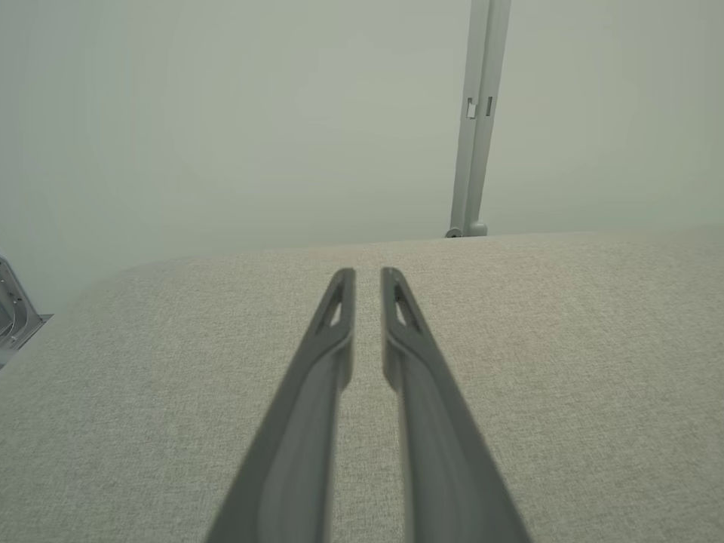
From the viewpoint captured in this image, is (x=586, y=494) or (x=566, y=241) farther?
(x=566, y=241)

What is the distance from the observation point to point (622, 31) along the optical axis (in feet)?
2.072

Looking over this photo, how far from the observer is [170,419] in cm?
26.1

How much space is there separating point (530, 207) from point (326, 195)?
448 mm

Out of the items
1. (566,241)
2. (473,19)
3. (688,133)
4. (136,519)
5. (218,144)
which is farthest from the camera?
(688,133)

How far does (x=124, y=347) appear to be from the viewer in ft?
1.080

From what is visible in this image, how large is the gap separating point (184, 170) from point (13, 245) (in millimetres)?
432

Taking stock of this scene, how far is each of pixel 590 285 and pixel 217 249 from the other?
0.686 m

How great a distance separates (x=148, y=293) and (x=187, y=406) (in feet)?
0.621

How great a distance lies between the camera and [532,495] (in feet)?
0.697

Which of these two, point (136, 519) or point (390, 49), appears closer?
point (136, 519)

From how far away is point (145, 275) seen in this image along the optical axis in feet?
1.458

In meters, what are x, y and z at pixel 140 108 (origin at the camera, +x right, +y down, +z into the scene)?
(-0.395, -0.292, 0.635)

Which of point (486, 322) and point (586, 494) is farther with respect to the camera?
point (486, 322)

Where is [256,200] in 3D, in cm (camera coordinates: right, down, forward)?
(-21.3, -14.5, 74.2)

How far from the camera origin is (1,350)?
28.94 inches

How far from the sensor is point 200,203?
28.94 inches

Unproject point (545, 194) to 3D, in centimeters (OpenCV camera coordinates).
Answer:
(39.9, -16.9, 79.1)

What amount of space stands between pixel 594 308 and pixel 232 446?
0.327 meters

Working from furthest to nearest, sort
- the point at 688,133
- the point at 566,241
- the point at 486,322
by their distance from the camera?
1. the point at 688,133
2. the point at 566,241
3. the point at 486,322

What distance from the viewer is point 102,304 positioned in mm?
397

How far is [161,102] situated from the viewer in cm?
63.2

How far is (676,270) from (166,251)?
2.825 feet
